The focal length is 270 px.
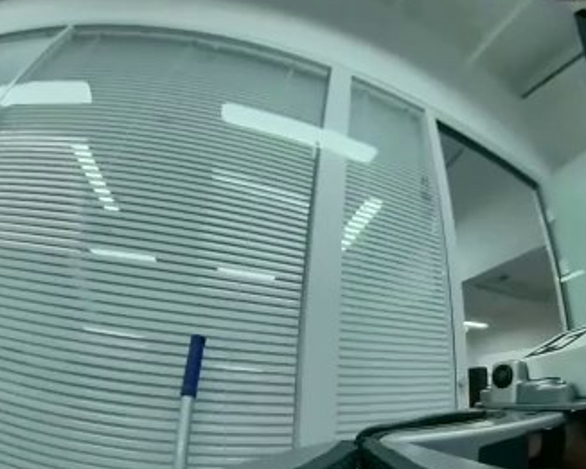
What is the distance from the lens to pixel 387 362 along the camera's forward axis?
62.5 cm

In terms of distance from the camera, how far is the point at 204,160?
79.6cm

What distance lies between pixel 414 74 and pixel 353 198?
1.041m

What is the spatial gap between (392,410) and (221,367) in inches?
17.55

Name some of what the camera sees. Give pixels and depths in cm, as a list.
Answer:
- mop pole [182,423]: 41.4 cm

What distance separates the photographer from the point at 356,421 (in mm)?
536

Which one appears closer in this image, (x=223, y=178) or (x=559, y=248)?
(x=223, y=178)

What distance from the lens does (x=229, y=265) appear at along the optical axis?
26.25 inches

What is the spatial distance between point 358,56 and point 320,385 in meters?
1.447

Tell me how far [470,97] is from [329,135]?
1.232 m

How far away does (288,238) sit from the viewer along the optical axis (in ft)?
2.410

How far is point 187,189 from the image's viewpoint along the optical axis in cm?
74.3

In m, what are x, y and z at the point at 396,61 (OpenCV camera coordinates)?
(0.512, -0.972, 1.367)

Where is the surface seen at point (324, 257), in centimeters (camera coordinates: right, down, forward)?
(8.3, 6.1, 72.2)

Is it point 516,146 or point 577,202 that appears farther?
point 516,146

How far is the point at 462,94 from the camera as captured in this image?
1471 mm

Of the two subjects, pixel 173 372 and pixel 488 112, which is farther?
pixel 488 112

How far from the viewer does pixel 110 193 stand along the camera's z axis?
0.694 metres
